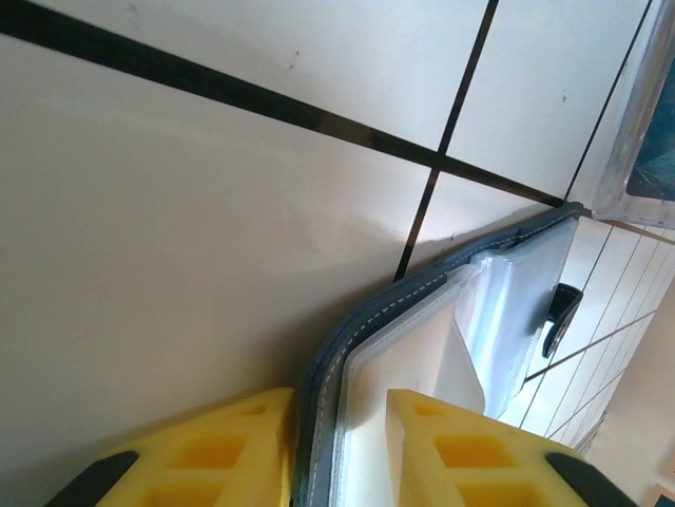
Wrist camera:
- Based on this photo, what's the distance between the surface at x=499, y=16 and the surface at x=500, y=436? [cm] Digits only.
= 9.1
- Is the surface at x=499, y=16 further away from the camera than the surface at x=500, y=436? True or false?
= True
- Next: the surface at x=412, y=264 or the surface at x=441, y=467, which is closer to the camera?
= surface at x=441, y=467
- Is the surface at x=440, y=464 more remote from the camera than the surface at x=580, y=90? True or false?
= False
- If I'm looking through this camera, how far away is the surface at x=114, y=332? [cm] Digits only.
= 6.3
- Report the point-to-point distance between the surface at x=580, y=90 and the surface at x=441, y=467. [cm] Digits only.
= 13.8
